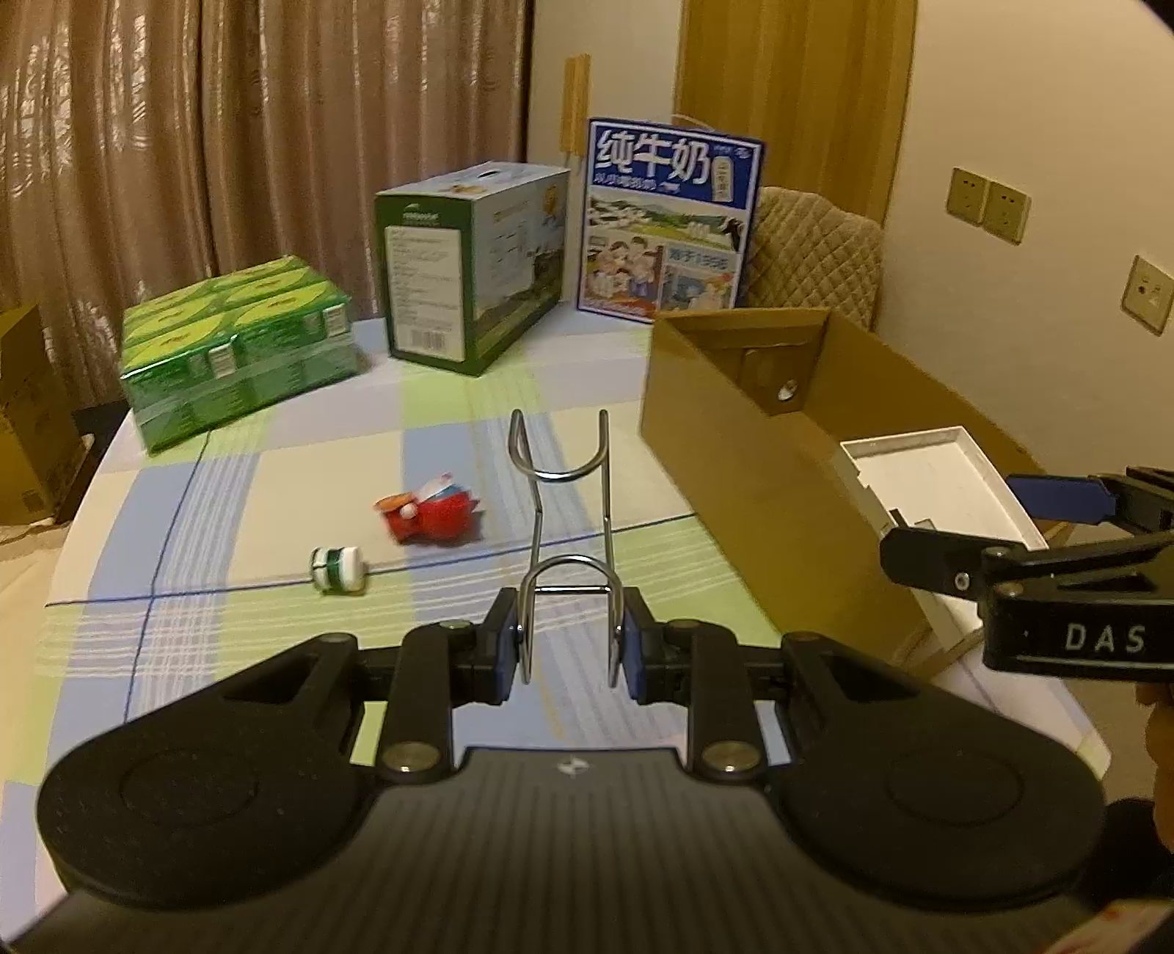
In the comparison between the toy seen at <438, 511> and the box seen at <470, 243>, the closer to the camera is the toy.
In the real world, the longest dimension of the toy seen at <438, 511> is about 6.7 centimeters.
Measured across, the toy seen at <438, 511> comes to 4.2 centimeters.
